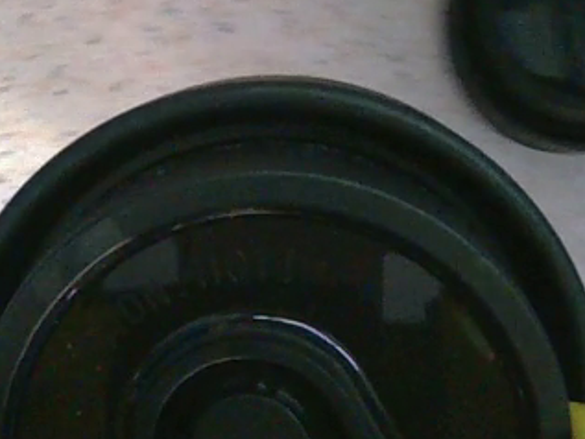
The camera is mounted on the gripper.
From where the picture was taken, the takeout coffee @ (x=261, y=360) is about 8.1 centimeters away.
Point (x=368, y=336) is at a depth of 8.4 centimeters.
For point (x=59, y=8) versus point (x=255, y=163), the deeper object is point (x=59, y=8).
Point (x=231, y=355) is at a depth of 8.0 centimeters.
